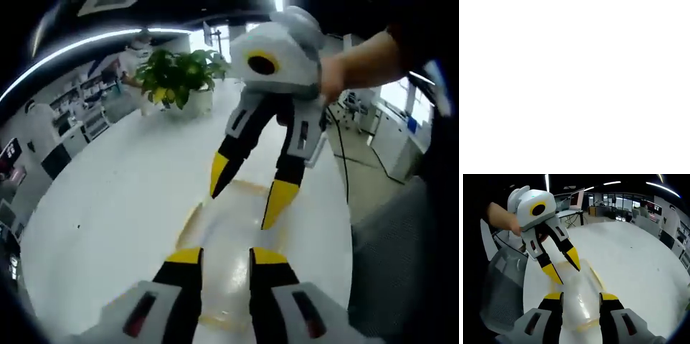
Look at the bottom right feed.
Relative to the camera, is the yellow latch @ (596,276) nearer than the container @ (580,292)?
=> no
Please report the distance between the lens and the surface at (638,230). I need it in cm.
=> 59.3 cm
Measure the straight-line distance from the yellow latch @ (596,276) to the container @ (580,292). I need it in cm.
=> 8.5 cm
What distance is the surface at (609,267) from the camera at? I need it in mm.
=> 281 mm
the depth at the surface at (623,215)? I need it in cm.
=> 332.5 cm
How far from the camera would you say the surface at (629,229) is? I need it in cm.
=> 59.5 cm
